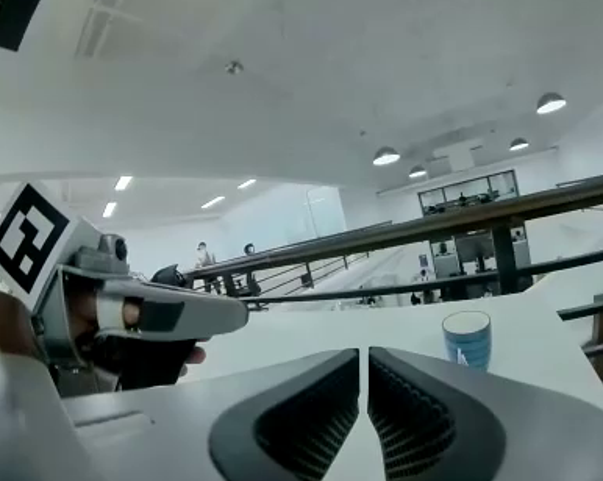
Query: Which of the two, point (505, 333) or point (211, 317), is further from the camera?
Result: point (505, 333)
Query: Could you estimate how far point (344, 399) is from the camera?
Result: 8.9 centimetres
Query: Figure out whether point (327, 319) or point (172, 325) is nearer the camera.
Result: point (172, 325)
Query: How far apart, point to point, are point (505, 333) and point (211, 317)?
Result: 50.4 centimetres
Query: Camera distance of point (517, 344)?
Result: 28.8 centimetres
Query: How far is point (466, 356) from where the picture was taken?
Result: 27.2 centimetres
Query: Point (172, 325) to point (517, 344), how far?
Result: 50.3 centimetres
